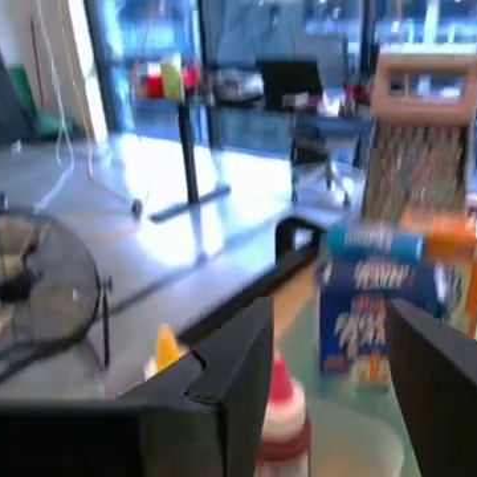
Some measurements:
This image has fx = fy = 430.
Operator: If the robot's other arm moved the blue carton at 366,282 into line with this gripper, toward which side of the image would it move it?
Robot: left
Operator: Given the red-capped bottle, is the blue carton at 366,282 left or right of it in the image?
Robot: right
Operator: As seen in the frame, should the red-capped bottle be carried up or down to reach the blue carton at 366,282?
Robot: up
